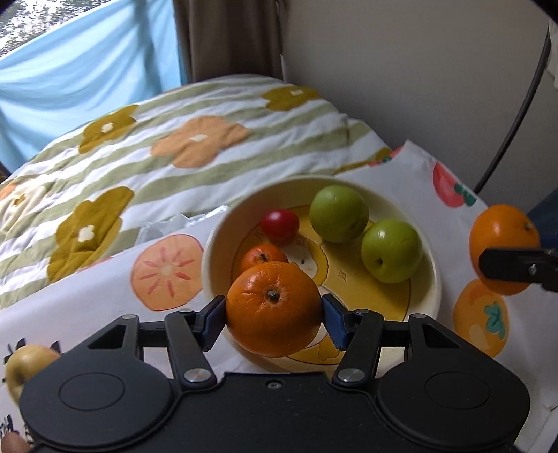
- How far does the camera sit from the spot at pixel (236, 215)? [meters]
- Somewhere near 0.239 m.
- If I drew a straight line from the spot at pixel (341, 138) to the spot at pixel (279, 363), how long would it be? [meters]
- I'd say 0.649 m.
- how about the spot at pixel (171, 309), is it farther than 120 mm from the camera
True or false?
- True
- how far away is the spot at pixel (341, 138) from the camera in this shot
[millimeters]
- The depth is 667 mm.
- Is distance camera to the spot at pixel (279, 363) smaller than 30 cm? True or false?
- True
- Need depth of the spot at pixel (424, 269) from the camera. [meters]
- Around 0.204 m.
